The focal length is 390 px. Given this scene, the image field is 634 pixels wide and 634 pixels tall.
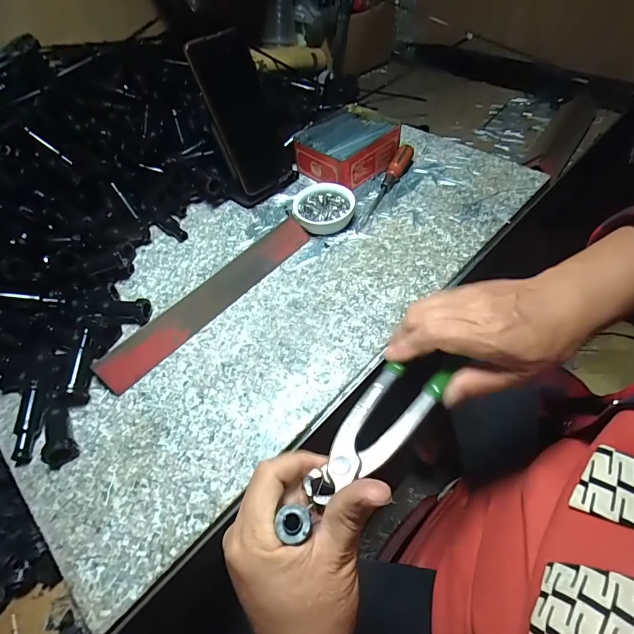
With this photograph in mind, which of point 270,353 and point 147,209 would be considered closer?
point 270,353

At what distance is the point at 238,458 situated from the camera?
31.2 centimetres

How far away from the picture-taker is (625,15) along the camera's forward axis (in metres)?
0.721

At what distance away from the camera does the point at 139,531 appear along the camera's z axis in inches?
11.23

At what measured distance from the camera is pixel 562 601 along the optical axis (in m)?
0.193

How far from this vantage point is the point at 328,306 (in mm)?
400

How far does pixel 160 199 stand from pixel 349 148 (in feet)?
0.834

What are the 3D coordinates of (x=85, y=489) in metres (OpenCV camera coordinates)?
(-0.183, 0.136, 0.307)

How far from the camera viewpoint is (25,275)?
0.387m

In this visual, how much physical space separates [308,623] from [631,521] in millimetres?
173

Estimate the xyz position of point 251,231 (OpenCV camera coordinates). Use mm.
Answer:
(-82, -107, 483)

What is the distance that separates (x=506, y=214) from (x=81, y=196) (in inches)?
20.06

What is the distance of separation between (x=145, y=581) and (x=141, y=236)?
36.5cm

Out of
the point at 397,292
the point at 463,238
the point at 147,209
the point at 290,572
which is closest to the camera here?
the point at 290,572

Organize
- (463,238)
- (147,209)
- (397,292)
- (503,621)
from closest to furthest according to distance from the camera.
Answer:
1. (503,621)
2. (397,292)
3. (463,238)
4. (147,209)

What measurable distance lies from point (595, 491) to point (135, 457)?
32.5cm

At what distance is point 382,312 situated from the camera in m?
0.388

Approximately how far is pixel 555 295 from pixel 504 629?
22.0 cm

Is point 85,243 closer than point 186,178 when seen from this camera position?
Yes

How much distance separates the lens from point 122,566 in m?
0.272

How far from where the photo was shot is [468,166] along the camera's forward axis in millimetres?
524

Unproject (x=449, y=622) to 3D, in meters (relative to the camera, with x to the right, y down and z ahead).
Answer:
(0.109, 0.252, 0.320)

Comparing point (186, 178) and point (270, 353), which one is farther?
point (186, 178)
